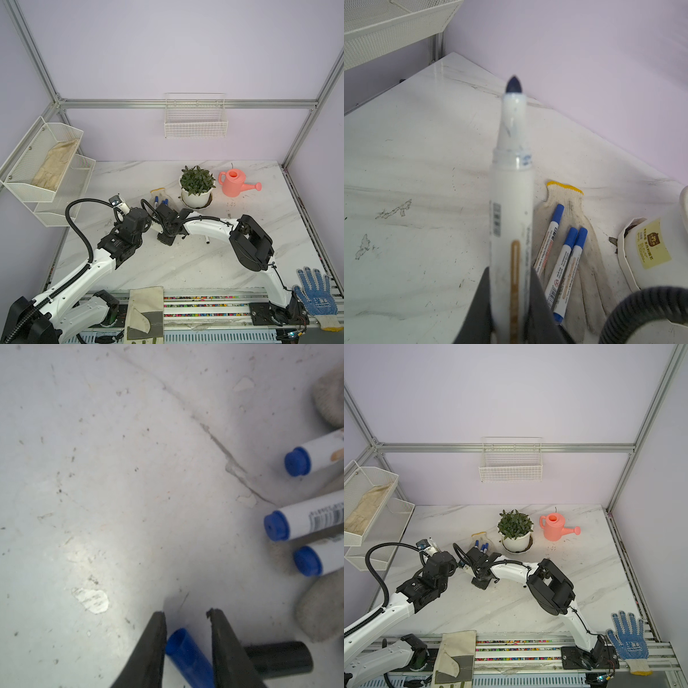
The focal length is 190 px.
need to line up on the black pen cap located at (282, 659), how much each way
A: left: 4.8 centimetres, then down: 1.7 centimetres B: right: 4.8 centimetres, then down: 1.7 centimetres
B
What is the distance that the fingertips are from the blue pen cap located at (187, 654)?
1.4 centimetres
